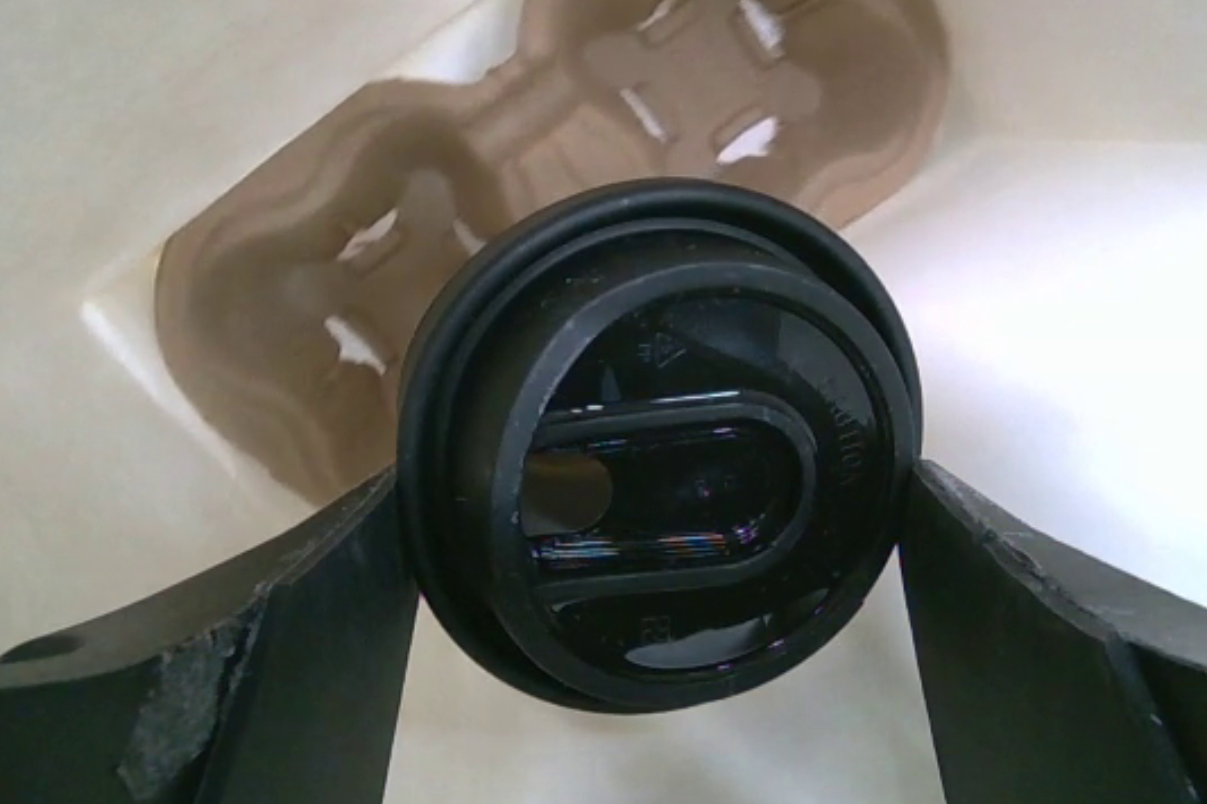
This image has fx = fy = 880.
1. the black round lid broader than 20 centimeters
No.
